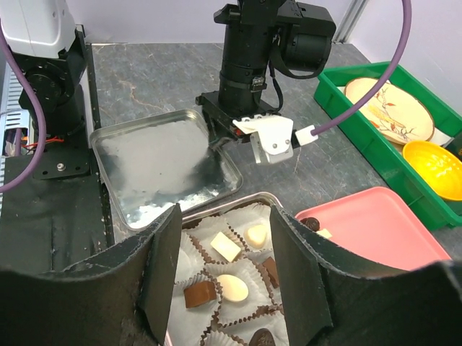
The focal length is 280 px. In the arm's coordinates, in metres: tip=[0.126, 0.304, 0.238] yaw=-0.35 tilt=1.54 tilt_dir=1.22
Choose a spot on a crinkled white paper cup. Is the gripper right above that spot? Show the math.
Crinkled white paper cup: at (232, 313)
Spot straight below the gripper: (191, 307)
Error right in the image: about 0.044 m
Error up in the image: about -0.005 m
Image right, in the arm's axes = (cos(yaw), sin(yaw)) = (cos(-0.35), sin(-0.35)) = (0.939, -0.343)
Image up, in the arm's axes = (-sin(yaw), cos(yaw)) = (0.343, 0.939)
Move = error right * image right + error up * image up = 0.044 * (0.939, -0.343) + (-0.005) * (0.343, 0.939) = (0.040, -0.020) m
Target = tip + move = (0.126, 0.304) + (0.040, -0.020) = (0.166, 0.284) m
Distance to move = sqrt(0.040^2 + (-0.020)^2) = 0.045 m
Lined up (within 0.02 m)? 0.045 >= 0.02, so no
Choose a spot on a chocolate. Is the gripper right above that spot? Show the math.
Chocolate: at (199, 293)
Spot straight below the gripper: (191, 307)
Error right in the image: about 0.007 m
Error up in the image: about 0.011 m
Image right, in the arm's axes = (cos(yaw), sin(yaw)) = (cos(-0.35), sin(-0.35)) = (0.939, -0.343)
Image up, in the arm's axes = (-sin(yaw), cos(yaw)) = (0.343, 0.939)
Move = error right * image right + error up * image up = 0.007 * (0.939, -0.343) + 0.011 * (0.343, 0.939) = (0.010, 0.008) m
Target = tip + move = (0.126, 0.304) + (0.010, 0.008) = (0.136, 0.312) m
Distance to move = sqrt(0.010^2 + 0.008^2) = 0.013 m
Lined up (within 0.02 m)? 0.013 < 0.02, so yes
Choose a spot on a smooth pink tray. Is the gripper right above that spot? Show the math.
Smooth pink tray: at (371, 223)
Spot straight below the gripper: (191, 307)
Error right in the image: about 0.273 m
Error up in the image: about 0.136 m
Image right, in the arm's axes = (cos(yaw), sin(yaw)) = (cos(-0.35), sin(-0.35)) = (0.939, -0.343)
Image up, in the arm's axes = (-sin(yaw), cos(yaw)) = (0.343, 0.939)
Move = error right * image right + error up * image up = 0.273 * (0.939, -0.343) + 0.136 * (0.343, 0.939) = (0.303, 0.034) m
Target = tip + move = (0.126, 0.304) + (0.303, 0.034) = (0.429, 0.338) m
Distance to move = sqrt(0.303^2 + 0.034^2) = 0.305 m
Lined up (within 0.02 m)? 0.305 >= 0.02, so no
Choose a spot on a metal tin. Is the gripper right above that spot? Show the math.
Metal tin: at (157, 162)
Spot straight below the gripper: (191, 307)
Error right in the image: about -0.067 m
Error up in the image: about 0.209 m
Image right, in the arm's axes = (cos(yaw), sin(yaw)) = (cos(-0.35), sin(-0.35)) = (0.939, -0.343)
Image up, in the arm's axes = (-sin(yaw), cos(yaw)) = (0.343, 0.939)
Move = error right * image right + error up * image up = -0.067 * (0.939, -0.343) + 0.209 * (0.343, 0.939) = (0.009, 0.219) m
Target = tip + move = (0.126, 0.304) + (0.009, 0.219) = (0.135, 0.523) m
Distance to move = sqrt(0.009^2 + 0.219^2) = 0.219 m
Lined up (within 0.02 m)? 0.219 >= 0.02, so no
